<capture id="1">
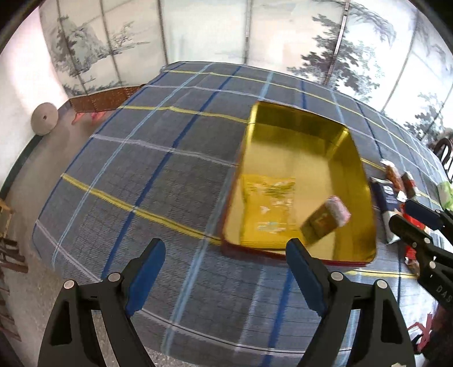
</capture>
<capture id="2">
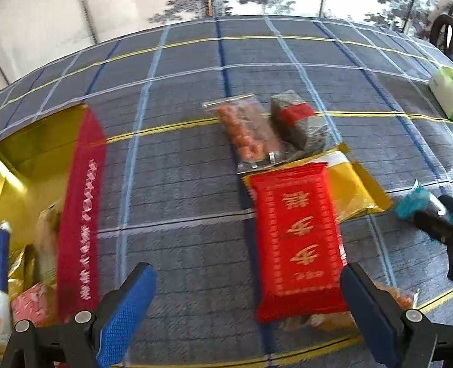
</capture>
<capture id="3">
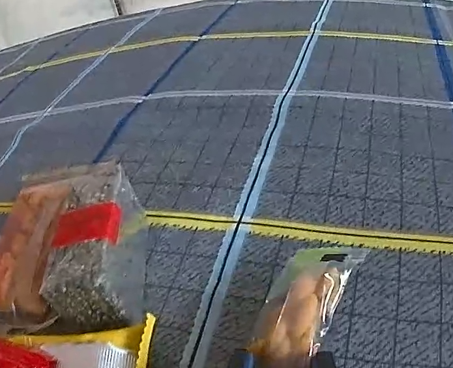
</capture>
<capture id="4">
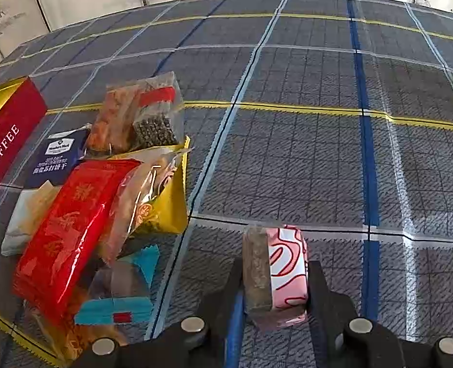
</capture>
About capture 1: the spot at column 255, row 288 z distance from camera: 16 centimetres.
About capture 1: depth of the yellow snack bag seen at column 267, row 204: 19 centimetres.
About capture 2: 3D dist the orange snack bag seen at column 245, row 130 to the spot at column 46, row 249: 21 centimetres.
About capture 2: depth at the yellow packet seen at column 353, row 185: 17 centimetres.
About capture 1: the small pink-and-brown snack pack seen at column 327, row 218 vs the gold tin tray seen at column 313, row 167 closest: The small pink-and-brown snack pack.
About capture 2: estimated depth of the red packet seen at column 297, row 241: 15 centimetres.
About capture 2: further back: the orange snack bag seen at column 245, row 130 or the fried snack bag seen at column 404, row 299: The orange snack bag.
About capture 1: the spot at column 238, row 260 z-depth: 18 centimetres.
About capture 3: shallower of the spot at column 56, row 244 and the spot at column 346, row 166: The spot at column 56, row 244.
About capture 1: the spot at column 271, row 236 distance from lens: 18 centimetres.
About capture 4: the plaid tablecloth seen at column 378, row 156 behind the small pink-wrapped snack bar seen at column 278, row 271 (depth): 8 centimetres.
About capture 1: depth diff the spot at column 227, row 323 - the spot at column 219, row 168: -11 centimetres.
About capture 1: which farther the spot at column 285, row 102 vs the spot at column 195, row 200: The spot at column 285, row 102.
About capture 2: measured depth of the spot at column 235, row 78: 29 centimetres.
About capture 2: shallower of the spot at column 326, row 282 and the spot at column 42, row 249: The spot at column 326, row 282.
